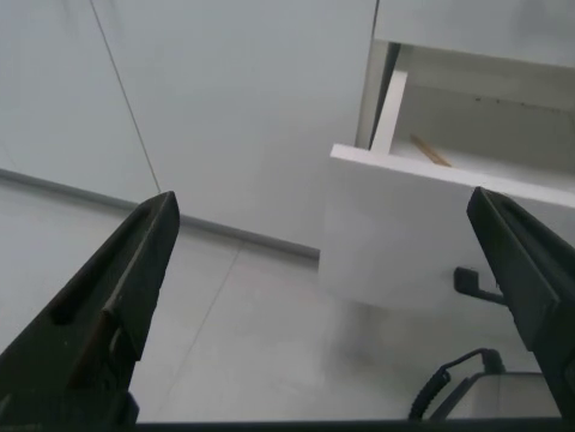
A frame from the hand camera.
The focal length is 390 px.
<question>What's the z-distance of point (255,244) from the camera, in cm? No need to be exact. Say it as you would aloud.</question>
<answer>Ninety-four centimetres.</answer>
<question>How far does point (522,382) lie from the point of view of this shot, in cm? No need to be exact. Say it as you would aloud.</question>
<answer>Fifty centimetres.</answer>
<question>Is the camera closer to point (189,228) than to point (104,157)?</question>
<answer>Nope.</answer>
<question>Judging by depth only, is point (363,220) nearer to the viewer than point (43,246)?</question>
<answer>Yep.</answer>
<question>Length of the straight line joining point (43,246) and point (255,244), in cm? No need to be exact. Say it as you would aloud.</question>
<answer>Fifty centimetres.</answer>
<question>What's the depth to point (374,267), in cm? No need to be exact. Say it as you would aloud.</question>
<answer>Forty-two centimetres.</answer>
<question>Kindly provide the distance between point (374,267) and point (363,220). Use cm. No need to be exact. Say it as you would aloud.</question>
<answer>Seven centimetres.</answer>
